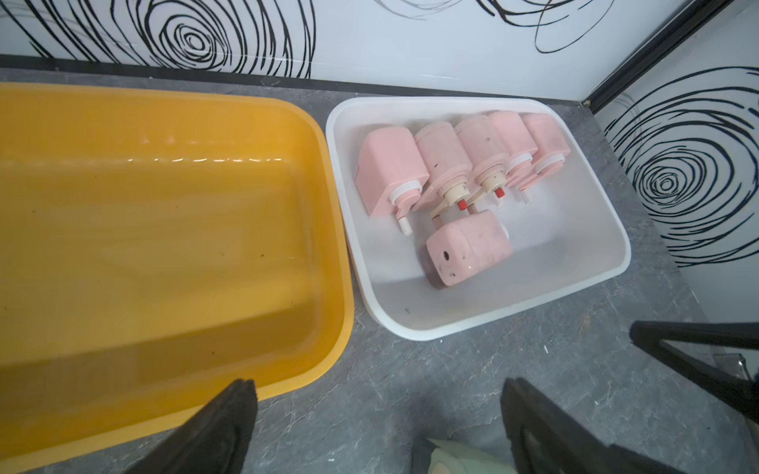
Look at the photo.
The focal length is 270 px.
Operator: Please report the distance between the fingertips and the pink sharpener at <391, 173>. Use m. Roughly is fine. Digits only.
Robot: 0.20
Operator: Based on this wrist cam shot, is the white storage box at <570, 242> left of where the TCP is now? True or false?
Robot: false
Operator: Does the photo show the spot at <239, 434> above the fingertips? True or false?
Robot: false
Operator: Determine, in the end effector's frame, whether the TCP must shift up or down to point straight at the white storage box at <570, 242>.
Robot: down
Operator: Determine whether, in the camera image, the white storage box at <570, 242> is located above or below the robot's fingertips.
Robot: above
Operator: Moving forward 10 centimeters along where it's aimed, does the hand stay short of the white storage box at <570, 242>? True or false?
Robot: true
